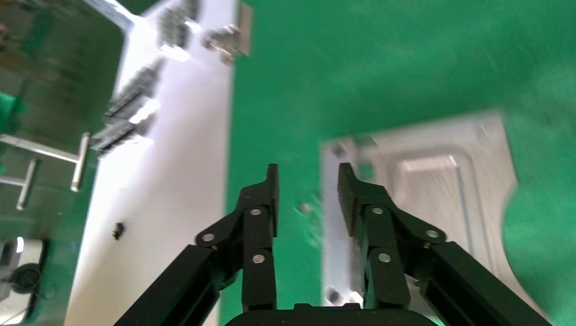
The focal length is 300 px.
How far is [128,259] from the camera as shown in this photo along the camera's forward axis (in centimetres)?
50.4

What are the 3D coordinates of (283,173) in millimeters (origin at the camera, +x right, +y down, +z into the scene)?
(-4, 6, 253)

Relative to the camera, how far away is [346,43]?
0.860 ft

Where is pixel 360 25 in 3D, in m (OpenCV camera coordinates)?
(0.064, -0.125, 0.261)

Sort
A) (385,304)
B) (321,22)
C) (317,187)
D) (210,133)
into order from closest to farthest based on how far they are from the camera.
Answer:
(385,304) → (317,187) → (321,22) → (210,133)

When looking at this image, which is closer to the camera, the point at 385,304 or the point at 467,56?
the point at 385,304

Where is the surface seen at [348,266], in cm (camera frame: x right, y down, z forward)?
(3.9, 6.5, 19.2)

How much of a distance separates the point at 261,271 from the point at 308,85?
0.686 feet

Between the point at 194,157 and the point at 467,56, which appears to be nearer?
the point at 467,56

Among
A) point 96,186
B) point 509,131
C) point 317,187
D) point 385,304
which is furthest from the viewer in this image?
point 96,186

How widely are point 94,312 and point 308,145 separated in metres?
0.518

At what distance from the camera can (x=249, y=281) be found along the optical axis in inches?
3.46

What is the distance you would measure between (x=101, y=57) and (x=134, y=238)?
9.540 ft

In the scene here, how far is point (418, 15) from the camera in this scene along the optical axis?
0.235m

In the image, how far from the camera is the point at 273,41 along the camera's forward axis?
12.30 inches

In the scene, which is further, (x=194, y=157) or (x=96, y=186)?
(x=96, y=186)

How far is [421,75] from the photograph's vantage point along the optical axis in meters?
0.218

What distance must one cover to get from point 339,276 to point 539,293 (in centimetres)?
10.5

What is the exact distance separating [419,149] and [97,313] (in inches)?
22.97

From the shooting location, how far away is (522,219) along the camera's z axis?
16.3 centimetres

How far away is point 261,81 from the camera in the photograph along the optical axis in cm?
30.2

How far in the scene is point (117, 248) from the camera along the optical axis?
1.733 ft

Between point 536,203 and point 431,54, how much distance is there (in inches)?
4.83
